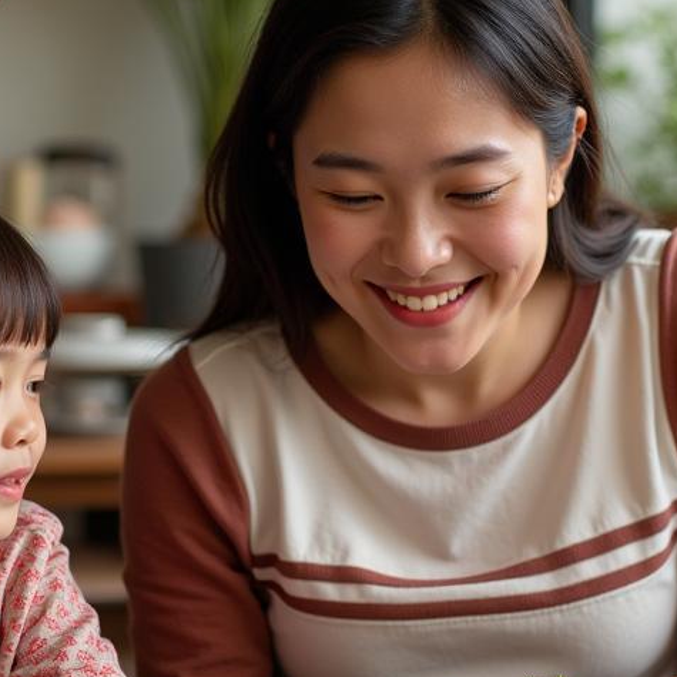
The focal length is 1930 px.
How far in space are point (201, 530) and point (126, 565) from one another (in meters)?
0.11

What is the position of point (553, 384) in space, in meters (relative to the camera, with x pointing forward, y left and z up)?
(1.85, -0.20, -0.04)

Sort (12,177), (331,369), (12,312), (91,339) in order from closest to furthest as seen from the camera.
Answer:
(12,312) < (331,369) < (91,339) < (12,177)

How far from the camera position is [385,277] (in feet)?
5.64

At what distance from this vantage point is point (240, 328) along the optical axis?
1.95 m

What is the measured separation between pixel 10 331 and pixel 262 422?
0.34m

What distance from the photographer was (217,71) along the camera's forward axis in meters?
5.16

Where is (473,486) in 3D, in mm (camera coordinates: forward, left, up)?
(1826, -127, -139)

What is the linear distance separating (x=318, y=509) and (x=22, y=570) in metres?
0.31

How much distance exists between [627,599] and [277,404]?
0.38 meters

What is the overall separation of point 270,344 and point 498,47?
0.39 m

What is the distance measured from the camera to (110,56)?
5724 millimetres

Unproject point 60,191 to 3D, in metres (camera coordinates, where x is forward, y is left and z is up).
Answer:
(5.58, 0.81, 0.43)

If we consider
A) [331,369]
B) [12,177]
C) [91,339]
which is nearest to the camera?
[331,369]

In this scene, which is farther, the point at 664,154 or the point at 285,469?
the point at 664,154

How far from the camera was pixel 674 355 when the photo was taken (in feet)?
6.03

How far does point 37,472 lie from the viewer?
338 centimetres

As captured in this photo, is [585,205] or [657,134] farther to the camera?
[657,134]

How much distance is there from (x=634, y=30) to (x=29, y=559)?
3.12 metres

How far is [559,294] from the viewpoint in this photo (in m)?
1.91

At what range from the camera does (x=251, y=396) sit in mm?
1870

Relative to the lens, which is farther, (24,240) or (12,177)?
(12,177)

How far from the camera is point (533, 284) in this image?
75.2 inches
